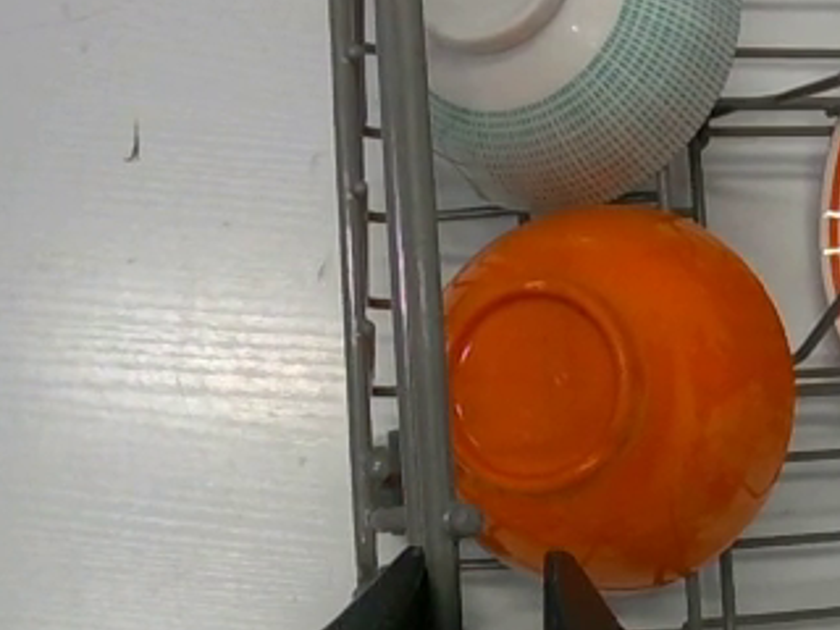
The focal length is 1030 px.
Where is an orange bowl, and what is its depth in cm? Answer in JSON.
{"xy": [612, 392], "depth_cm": 25.5}
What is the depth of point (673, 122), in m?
0.292
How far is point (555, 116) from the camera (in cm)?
28.0
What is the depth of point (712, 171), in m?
0.385
